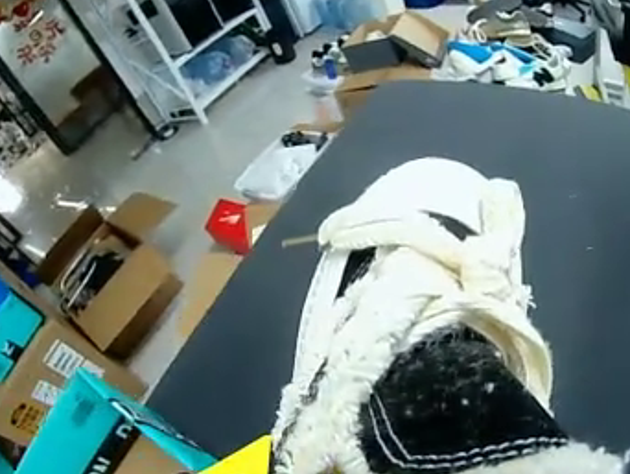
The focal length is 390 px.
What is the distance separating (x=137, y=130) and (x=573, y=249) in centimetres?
367.0

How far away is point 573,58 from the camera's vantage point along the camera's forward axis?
3.772 feet

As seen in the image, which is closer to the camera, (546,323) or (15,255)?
(546,323)

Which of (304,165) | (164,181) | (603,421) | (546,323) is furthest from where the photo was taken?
(164,181)

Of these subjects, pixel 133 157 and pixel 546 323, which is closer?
pixel 546 323

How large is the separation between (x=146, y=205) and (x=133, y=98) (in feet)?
5.889

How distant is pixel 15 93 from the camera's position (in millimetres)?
2165

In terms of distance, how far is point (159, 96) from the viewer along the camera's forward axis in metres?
3.084

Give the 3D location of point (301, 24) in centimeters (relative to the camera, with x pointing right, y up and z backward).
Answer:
(-10.4, 226.4, -370.1)

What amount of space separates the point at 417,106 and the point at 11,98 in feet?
9.883

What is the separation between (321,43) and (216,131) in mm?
1527

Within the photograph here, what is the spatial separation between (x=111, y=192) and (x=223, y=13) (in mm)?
1882

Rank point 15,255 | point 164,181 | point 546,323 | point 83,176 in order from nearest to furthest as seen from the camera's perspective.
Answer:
point 546,323 < point 15,255 < point 164,181 < point 83,176

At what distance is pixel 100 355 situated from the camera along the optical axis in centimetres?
124.0

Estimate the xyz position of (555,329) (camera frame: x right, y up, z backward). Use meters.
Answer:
(0.270, -0.091, -0.366)

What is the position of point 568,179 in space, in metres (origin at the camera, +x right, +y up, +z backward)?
(0.383, 0.101, -0.498)

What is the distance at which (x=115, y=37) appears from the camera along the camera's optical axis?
8.568 ft

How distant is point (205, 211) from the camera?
7.069ft

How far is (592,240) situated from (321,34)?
12.965 feet

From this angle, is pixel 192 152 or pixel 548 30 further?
pixel 192 152

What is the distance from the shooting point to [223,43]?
312.9 centimetres

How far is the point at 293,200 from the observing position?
66.4 centimetres

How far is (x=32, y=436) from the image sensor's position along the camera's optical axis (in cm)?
99.8
